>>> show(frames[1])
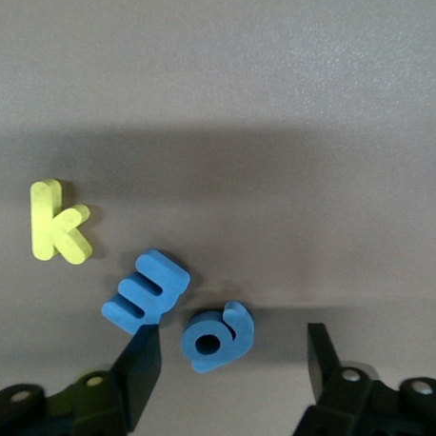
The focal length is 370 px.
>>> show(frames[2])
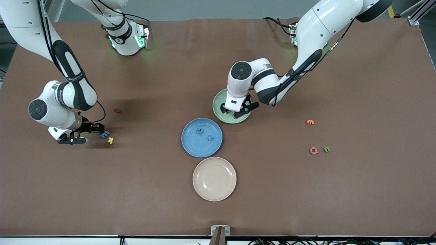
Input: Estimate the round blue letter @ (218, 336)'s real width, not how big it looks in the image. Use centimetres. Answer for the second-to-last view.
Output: 2.4 centimeters
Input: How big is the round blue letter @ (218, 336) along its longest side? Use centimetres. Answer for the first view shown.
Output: 3.3 centimeters
